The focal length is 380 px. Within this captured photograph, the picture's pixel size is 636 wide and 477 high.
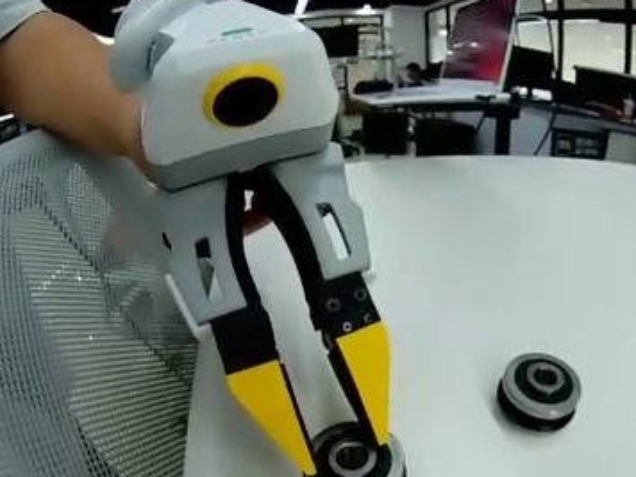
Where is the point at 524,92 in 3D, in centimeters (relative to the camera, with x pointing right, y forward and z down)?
(133.2, 218.1, -108.2)

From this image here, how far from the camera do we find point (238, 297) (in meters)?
0.142

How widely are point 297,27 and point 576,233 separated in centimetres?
35.7

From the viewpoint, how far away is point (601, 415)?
5.46 inches

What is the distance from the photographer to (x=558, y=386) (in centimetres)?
14.1

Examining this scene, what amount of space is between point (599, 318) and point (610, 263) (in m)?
0.104

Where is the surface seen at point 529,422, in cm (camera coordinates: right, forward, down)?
(9.7, 13.9, 8.2)

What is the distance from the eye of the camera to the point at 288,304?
0.268 meters

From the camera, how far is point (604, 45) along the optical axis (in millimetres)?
2456

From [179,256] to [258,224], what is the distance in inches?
2.39

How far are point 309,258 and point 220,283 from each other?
3.8 centimetres

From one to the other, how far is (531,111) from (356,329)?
6.772 feet

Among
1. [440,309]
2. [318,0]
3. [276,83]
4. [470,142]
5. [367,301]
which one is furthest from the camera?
[318,0]

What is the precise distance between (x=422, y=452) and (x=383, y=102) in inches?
23.06

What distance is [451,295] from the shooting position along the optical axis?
253mm

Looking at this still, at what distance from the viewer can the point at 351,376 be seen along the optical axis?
0.446 feet

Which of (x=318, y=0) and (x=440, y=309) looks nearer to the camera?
(x=440, y=309)

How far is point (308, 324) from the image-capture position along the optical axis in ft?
0.798

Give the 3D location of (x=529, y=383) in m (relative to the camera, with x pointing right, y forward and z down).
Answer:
(0.099, 0.148, 0.065)

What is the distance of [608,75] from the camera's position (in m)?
2.146

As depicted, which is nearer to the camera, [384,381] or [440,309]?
[384,381]

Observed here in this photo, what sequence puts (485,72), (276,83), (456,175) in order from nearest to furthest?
1. (276,83)
2. (456,175)
3. (485,72)

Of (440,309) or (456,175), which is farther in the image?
(456,175)
